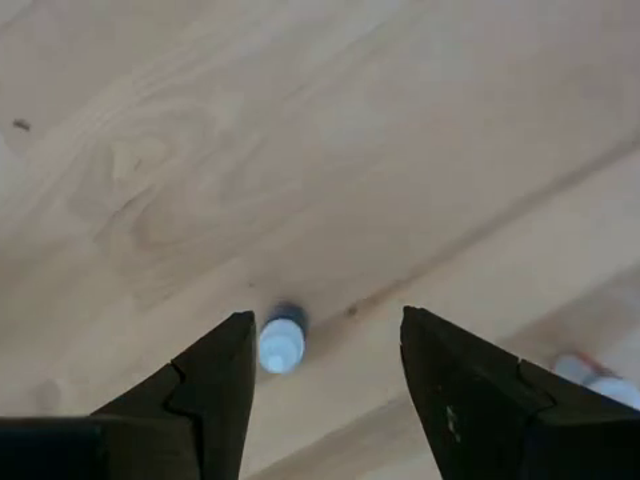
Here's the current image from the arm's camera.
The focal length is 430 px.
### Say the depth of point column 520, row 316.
19.3 centimetres

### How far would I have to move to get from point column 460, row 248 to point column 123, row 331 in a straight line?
15.8 centimetres

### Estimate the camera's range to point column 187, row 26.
18.0 centimetres

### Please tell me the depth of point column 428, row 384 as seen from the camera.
8.9 centimetres

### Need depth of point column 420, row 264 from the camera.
19.1 centimetres

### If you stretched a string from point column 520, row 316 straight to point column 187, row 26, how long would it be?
19.0 centimetres

